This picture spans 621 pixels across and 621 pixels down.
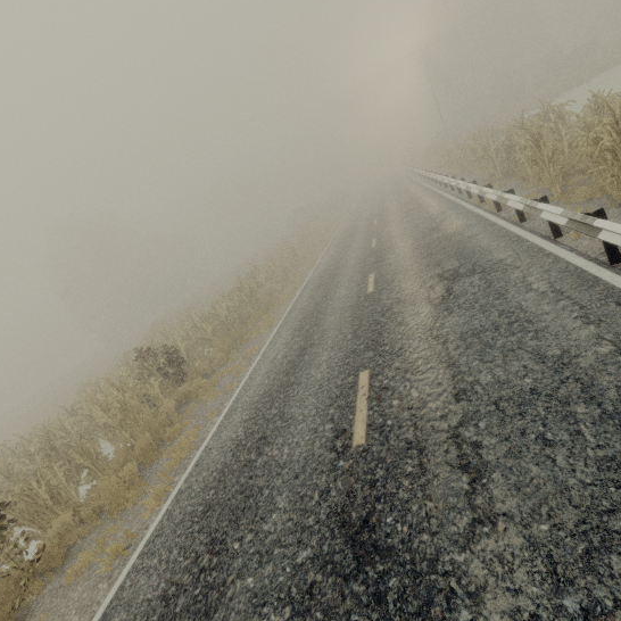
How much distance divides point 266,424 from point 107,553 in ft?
10.9

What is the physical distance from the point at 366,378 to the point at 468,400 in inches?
73.4

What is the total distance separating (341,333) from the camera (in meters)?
8.26

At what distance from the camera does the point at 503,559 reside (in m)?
2.64

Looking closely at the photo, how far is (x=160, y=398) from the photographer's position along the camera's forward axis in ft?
35.0

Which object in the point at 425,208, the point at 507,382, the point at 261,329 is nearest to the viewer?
the point at 507,382

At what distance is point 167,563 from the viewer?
4514 mm

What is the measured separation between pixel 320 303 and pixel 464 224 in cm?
496

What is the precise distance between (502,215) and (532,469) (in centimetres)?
913

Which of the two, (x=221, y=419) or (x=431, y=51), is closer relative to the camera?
(x=221, y=419)

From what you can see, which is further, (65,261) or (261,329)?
(65,261)

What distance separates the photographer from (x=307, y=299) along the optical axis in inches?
528

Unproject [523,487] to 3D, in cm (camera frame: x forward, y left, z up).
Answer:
(304, -173, -144)

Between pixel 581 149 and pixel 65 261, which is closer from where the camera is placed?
pixel 581 149

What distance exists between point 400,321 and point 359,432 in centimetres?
302

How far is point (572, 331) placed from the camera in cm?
449

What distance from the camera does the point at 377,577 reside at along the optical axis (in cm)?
296

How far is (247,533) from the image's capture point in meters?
4.18

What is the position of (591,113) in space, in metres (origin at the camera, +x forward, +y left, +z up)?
(10.00, -7.40, 5.21)

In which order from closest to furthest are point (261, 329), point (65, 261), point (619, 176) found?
point (619, 176)
point (261, 329)
point (65, 261)
